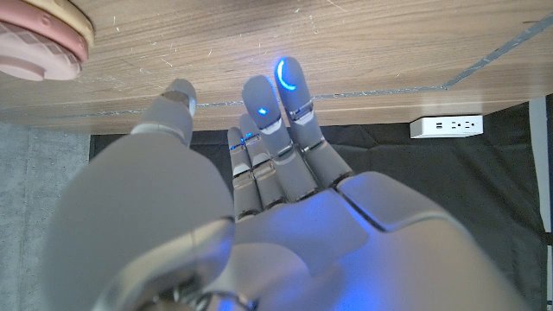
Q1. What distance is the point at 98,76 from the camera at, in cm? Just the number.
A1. 31.4

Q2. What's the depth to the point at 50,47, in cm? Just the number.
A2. 16.4

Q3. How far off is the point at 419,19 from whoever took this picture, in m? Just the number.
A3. 0.190

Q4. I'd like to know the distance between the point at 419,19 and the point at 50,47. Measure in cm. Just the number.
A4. 33.6

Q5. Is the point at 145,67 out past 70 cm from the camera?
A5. no

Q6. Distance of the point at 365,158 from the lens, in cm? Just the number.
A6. 60.4

